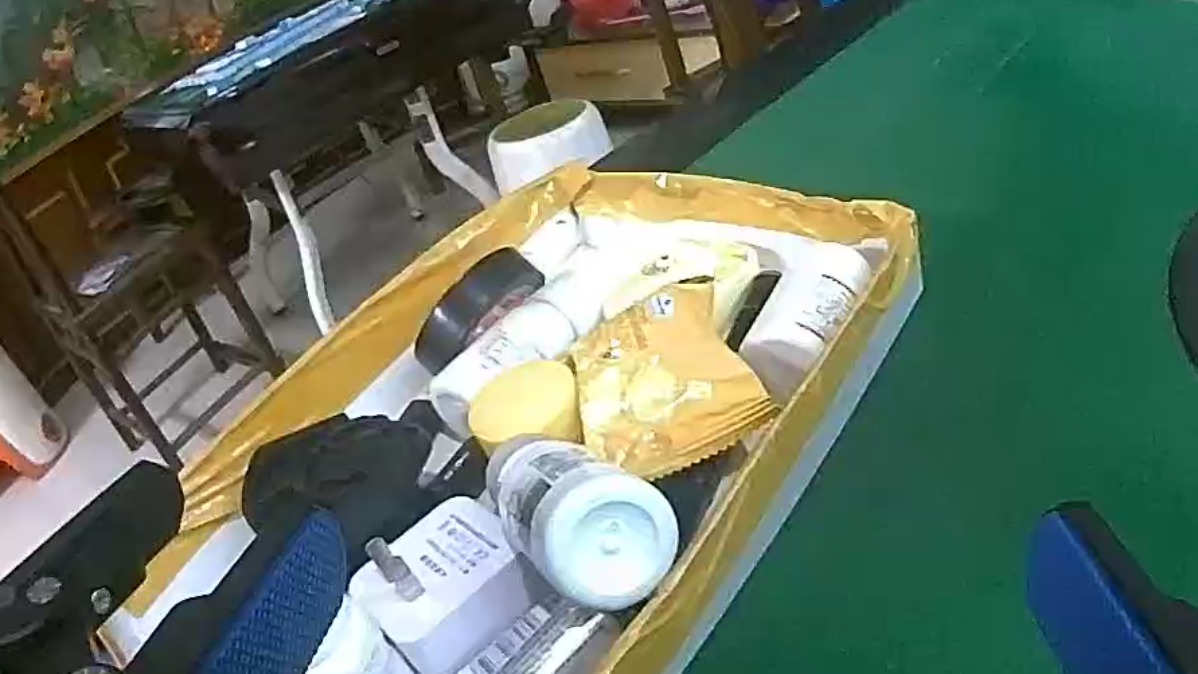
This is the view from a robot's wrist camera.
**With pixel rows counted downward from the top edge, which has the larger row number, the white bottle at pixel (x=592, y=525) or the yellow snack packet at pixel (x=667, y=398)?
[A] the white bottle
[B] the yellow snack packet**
[A]

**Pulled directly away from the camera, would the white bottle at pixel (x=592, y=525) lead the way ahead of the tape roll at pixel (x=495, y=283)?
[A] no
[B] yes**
[A]

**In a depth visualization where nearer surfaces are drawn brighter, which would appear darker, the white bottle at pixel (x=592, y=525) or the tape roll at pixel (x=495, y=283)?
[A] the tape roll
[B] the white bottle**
[A]

